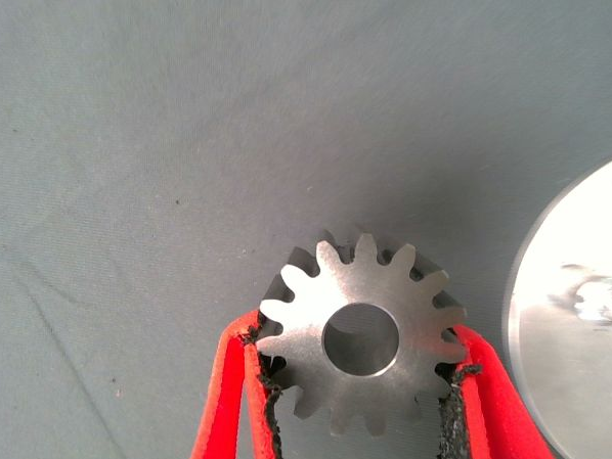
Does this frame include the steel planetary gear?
yes
